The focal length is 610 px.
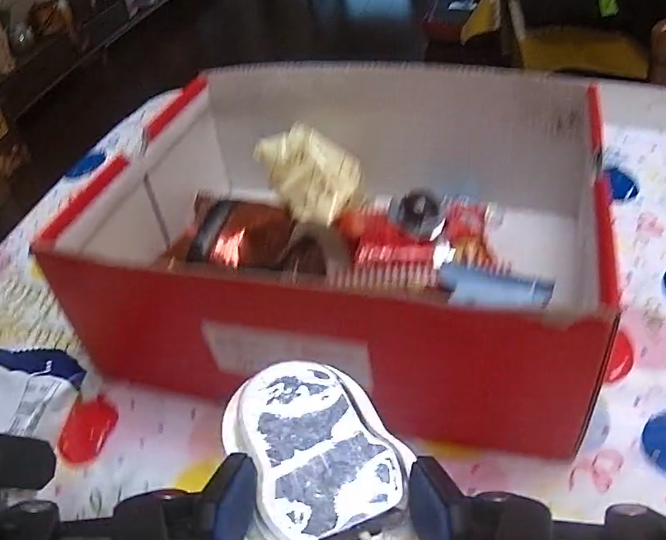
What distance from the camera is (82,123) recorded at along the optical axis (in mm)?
2495

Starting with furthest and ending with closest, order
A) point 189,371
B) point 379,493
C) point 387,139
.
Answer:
point 387,139
point 189,371
point 379,493

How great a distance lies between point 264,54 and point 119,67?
0.836 m

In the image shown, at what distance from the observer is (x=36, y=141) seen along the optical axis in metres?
2.443

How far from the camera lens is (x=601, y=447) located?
0.279m

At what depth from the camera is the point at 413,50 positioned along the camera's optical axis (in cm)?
258.0

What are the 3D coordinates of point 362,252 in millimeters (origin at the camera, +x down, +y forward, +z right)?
(-10, 335, 16)

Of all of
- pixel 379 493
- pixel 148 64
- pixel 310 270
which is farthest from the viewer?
pixel 148 64

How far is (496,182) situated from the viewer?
422 mm

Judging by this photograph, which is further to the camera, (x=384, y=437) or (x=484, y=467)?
(x=484, y=467)

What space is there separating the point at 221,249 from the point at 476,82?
196mm

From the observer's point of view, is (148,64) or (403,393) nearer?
(403,393)

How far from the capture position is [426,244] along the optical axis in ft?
1.096

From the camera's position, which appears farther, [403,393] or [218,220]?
[218,220]

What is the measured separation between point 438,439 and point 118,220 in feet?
0.745

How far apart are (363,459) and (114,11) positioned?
11.574ft

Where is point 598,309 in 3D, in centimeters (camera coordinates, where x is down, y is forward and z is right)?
(1.3, 20.9, 9.7)

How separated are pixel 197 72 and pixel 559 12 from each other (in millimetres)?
1688

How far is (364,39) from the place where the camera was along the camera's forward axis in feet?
9.057

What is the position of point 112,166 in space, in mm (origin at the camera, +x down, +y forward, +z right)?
(-64, 351, -132)

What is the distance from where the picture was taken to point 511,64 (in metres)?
2.004

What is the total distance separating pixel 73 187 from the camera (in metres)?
0.560

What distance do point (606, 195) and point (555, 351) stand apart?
0.292 feet
